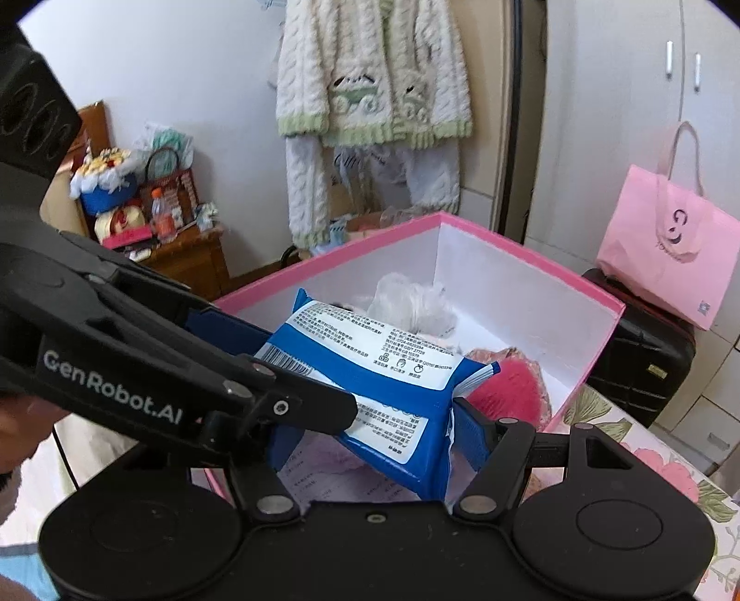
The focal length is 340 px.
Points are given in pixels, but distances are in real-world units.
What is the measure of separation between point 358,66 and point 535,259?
0.711 m

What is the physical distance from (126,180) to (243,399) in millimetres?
1167

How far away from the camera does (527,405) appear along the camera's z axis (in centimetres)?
21.1

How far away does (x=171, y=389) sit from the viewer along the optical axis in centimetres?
6.5

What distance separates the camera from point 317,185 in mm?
864

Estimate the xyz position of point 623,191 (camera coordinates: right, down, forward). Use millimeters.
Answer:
(540, -296, 560)

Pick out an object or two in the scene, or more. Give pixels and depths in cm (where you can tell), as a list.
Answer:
- floral cloth (671, 467)
- box (509, 250): 28.5 cm
- knitted cardigan (370, 79): 68.1 cm
- red fluffy ball (509, 393): 21.7 cm

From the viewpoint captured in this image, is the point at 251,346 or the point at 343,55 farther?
the point at 343,55

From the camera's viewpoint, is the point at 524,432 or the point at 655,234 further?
the point at 655,234

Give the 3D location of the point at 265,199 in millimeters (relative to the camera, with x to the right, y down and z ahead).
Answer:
(-472, -552, 1364)

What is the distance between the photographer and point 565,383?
0.286m

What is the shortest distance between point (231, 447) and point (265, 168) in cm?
145.7

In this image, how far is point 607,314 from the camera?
0.745 ft

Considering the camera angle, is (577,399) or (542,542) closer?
(542,542)

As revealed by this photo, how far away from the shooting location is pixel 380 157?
119.8 cm

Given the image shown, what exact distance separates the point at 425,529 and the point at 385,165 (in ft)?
4.423

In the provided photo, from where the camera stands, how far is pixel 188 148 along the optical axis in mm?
973

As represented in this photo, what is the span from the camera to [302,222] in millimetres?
918
